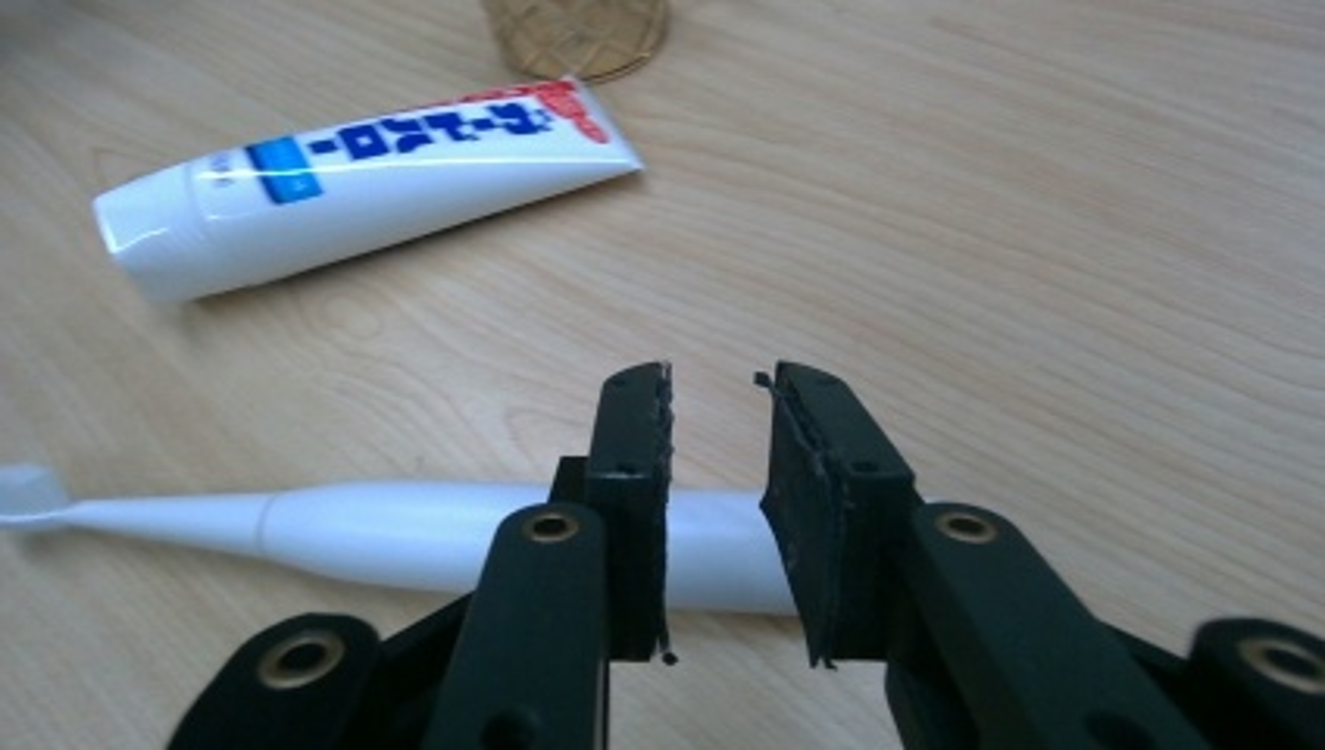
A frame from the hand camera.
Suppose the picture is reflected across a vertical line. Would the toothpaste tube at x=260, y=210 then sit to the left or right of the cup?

Right.

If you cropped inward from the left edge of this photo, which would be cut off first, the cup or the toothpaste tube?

The toothpaste tube.

